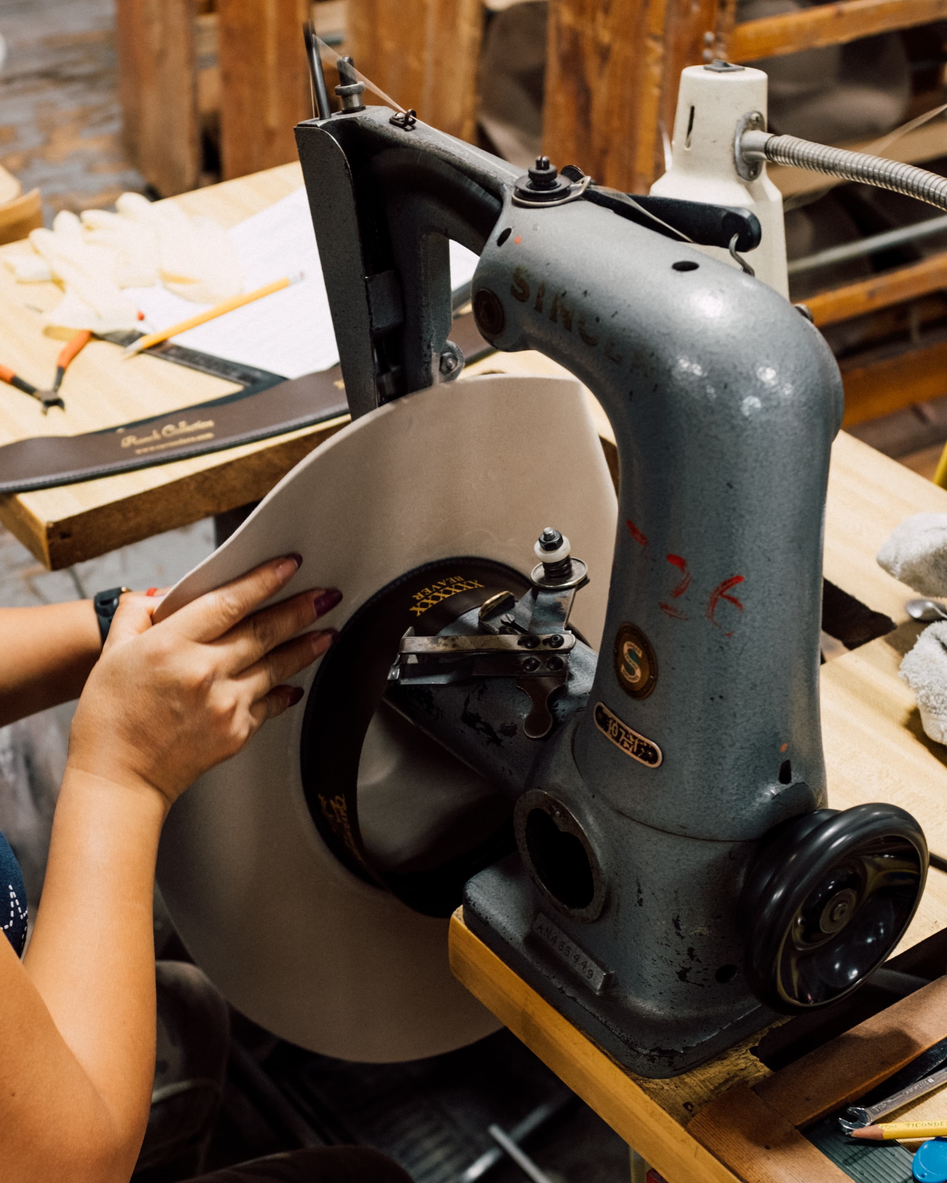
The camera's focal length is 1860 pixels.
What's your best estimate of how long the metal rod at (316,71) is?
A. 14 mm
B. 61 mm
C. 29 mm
B.
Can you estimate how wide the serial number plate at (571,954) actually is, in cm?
1.3 cm
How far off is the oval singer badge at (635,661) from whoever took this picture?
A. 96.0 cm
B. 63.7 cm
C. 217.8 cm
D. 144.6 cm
A.
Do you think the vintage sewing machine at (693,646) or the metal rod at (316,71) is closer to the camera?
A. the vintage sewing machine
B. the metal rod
A.
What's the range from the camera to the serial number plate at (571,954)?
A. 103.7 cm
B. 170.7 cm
A.
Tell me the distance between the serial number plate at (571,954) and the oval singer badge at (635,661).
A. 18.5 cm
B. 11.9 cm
A.
